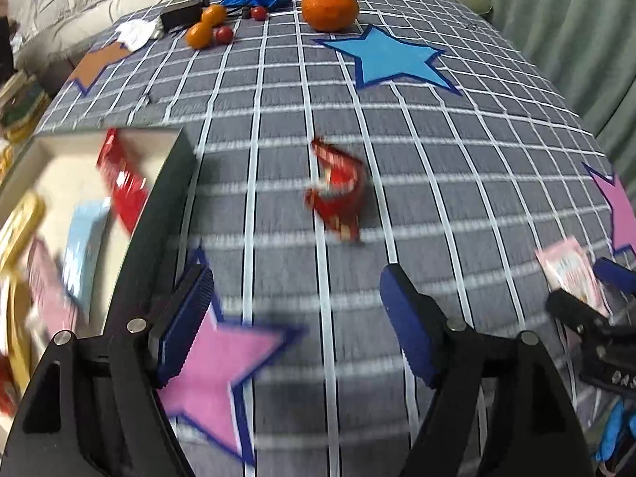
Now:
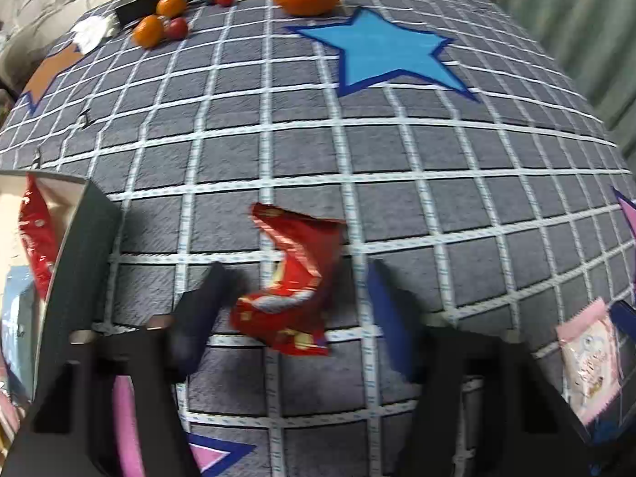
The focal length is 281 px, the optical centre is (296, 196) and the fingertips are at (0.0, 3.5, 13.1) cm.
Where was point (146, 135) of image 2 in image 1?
[211, 110]
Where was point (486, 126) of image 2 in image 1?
[468, 112]
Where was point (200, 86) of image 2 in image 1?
[251, 79]
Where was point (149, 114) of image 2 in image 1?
[211, 97]
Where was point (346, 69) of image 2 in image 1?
[361, 71]
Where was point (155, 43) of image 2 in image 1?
[205, 45]
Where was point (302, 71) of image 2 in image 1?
[329, 71]
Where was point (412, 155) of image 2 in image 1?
[412, 127]
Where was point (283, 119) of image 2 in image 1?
[319, 102]
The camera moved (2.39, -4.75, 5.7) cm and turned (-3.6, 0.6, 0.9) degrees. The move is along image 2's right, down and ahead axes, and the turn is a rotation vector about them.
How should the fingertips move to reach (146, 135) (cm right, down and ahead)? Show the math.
Match in image 1: (211, 110)
Lens distortion: too large to triangulate
Depth ≈ 16.9 cm
Right of the camera ≈ -10.2 cm
Down from the camera ≈ -4.2 cm
Offset = (right, down, depth) − fingertips = (-10.2, -4.2, 16.9) − (0.0, 3.5, 13.1) = (-10.2, -7.7, 3.8) cm
Is that point where the fingertips would close? no
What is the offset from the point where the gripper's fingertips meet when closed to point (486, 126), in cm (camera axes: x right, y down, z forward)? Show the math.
Match in image 1: (468, 112)
Lens distortion: too large to triangulate
Depth ≈ 16.6 cm
Right of the camera ≈ 13.9 cm
Down from the camera ≈ -5.1 cm
Offset = (right, down, depth) − fingertips = (13.9, -5.1, 16.6) − (0.0, 3.5, 13.1) = (13.9, -8.6, 3.5) cm
Is that point where the fingertips would close? no
